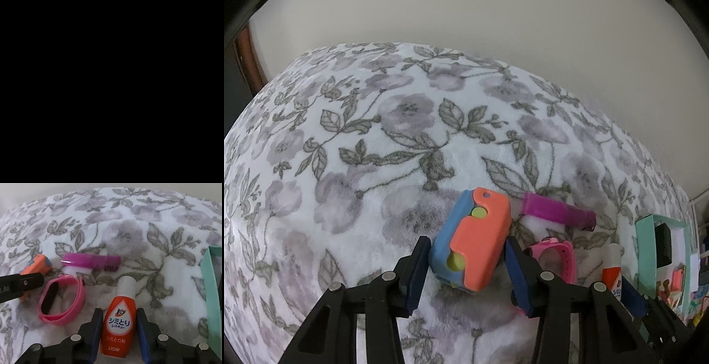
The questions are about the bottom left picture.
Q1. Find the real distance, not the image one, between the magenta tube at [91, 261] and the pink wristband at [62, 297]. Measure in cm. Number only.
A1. 5.6

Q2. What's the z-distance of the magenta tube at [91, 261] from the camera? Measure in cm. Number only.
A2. 16.5

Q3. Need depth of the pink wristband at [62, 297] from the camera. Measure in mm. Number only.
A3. 155

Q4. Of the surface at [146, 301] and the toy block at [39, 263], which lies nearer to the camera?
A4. surface at [146, 301]

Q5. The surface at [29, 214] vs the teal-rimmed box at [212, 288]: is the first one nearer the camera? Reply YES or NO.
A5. NO

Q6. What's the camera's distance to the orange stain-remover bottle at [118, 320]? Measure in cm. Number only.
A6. 10.2

